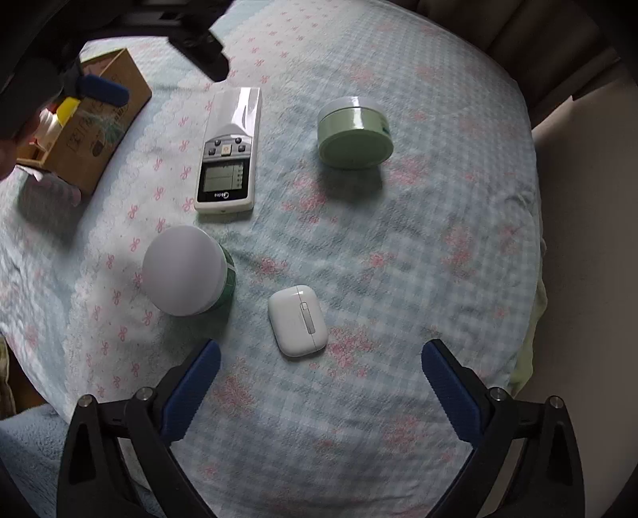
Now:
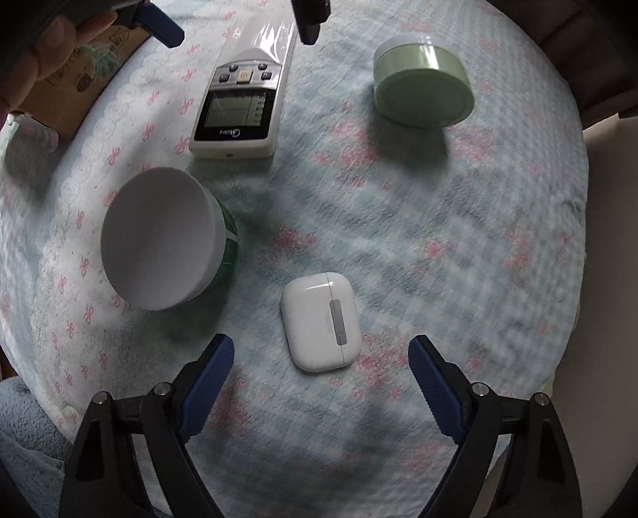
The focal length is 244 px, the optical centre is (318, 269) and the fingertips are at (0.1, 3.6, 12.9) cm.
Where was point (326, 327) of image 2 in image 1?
[300, 323]
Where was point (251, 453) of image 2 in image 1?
[256, 431]
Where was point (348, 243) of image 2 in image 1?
[311, 264]
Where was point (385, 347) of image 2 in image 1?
[347, 335]
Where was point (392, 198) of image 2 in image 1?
[339, 228]
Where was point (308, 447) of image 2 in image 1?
[300, 421]
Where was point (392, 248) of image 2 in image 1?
[343, 263]
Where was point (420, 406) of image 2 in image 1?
[386, 383]
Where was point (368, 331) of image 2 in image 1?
[333, 325]
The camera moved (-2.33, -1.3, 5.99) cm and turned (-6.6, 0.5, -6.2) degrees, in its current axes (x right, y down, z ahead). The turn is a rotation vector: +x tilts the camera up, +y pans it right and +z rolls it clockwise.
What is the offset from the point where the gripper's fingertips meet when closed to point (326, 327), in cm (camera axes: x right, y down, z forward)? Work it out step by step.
Match in image 1: (300, 323)
Lens distortion: small
Corrected for the turn = (300, 323) rotated by (6.6, -0.5, 6.2) degrees = (294, 292)
Shift in y = 292 − 327 = -35 px
Pixels from centre = 292 − 269 = 23 px
Depth = (focal length × move down − pixels from centre × move ahead) / shift = (244 × (-1.3) − 23 × 5.99) / (-35) = (-317.2 − 137.77) / (-35) = -454.97 / (-35) = 13.0 cm
Right of the camera = (x − centre x) × depth / focal length = (326 − 318) × 13.0 / 244 = 0.4 cm
Down from the camera = (y − centre y) × depth / focal length = (327 − 269) × 13.0 / 244 = 3.1 cm
Offset = (right, down, depth) − fingertips = (0.4, 3.1, 13.0) − (0.1, 3.6, 12.9) = (0.3, -0.5, 0.1) cm
Is that point where the fingertips would close? yes
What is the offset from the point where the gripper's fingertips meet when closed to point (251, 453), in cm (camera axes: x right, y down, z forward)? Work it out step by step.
Match in image 1: (256, 431)
Lens distortion: too large to triangulate
Depth ≈ 13.7 cm
Right of the camera ≈ -4.9 cm
Down from the camera ≈ 13.6 cm
Offset = (right, down, depth) − fingertips = (-4.9, 13.6, 13.7) − (0.1, 3.6, 12.9) = (-5.0, 10.0, 0.8) cm
Is that point where the fingertips would close? no
